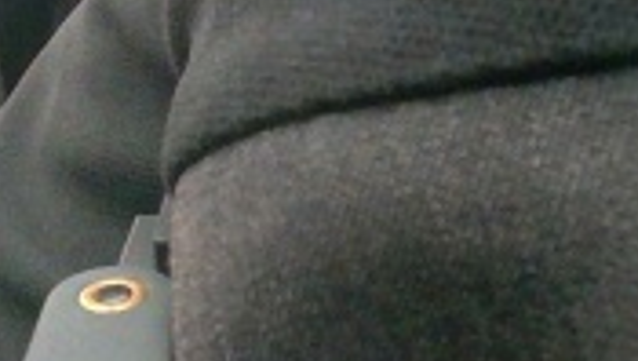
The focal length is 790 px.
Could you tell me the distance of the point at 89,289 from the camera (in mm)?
84

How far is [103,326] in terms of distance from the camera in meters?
0.08

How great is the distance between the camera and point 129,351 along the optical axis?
0.241 ft

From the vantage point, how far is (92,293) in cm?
8.4

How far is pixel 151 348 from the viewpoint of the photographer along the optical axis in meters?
0.07

